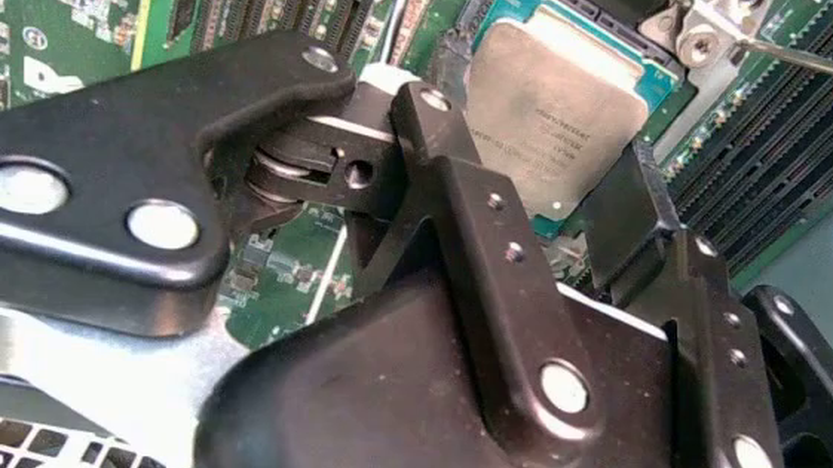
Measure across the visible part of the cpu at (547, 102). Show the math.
True size ≈ 4.3 cm
Edge pixels: (476, 44), (615, 159)
Apparent size = √((615 − 476)² + (159 − 44)²) = 180 px
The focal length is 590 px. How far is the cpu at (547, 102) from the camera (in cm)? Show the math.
Depth = focal length × true size ÷ apparent size = 590 × 4.3 ÷ 180 = 14.1 cm
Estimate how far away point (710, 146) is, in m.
0.151
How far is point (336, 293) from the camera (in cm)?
19.2
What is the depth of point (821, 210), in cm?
16.5
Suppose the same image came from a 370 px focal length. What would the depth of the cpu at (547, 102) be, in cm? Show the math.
Depth = focal length × true size ÷ apparent size = 370 × 4.3 ÷ 180 = 8.8 cm
